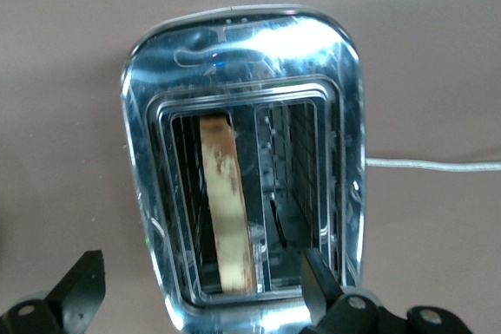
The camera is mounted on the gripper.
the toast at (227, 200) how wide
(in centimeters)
2.2 cm
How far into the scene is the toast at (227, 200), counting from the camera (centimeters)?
21.7 cm
